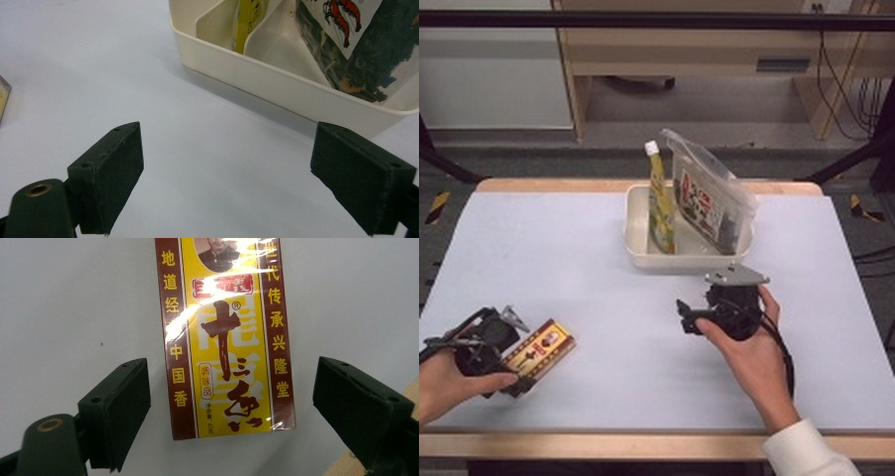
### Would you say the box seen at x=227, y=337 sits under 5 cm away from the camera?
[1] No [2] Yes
[1]

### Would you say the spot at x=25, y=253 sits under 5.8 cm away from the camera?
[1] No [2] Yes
[1]

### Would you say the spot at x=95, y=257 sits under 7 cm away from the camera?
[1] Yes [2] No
[2]

